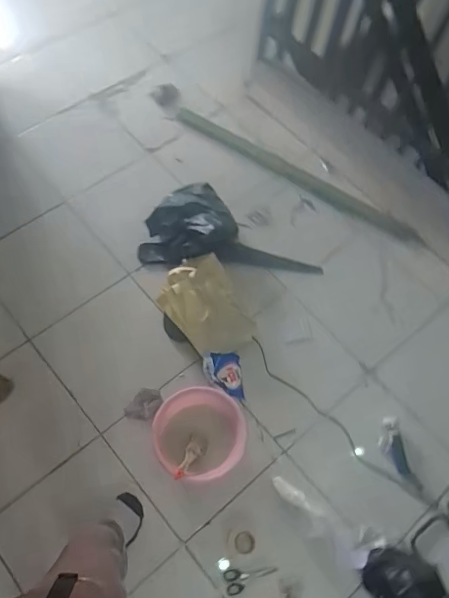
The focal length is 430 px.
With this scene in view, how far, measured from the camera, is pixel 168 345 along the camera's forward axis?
4.620 feet

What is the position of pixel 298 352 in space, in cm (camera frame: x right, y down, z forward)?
(25.6, 20.3, 151.1)

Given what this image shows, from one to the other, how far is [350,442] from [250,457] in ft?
1.017

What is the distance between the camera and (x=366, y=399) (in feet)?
4.546

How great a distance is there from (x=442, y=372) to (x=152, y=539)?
1.128m

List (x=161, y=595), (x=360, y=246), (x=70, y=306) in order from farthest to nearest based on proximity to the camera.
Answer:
(x=360, y=246) > (x=70, y=306) > (x=161, y=595)

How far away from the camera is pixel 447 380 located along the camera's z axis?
1.533 metres

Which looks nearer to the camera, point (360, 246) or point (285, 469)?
point (285, 469)

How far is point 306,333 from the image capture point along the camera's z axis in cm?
152.0

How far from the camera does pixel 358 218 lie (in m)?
1.642

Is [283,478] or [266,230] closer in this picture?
[283,478]

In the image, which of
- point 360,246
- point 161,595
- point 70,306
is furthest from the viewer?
point 360,246

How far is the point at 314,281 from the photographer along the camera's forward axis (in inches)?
63.75

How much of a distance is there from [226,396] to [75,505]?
0.548 metres

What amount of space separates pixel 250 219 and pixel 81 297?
2.270 feet

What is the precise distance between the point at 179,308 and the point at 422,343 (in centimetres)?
86.3

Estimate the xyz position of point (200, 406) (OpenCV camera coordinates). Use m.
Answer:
(-0.077, 0.344, 1.305)

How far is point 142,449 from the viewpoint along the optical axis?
126.1 centimetres

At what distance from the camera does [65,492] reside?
1.199 m

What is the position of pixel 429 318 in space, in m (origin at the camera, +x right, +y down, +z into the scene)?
(0.709, 0.081, 1.530)

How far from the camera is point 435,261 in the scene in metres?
1.550

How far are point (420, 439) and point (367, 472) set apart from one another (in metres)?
0.211

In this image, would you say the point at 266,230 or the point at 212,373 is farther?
the point at 266,230
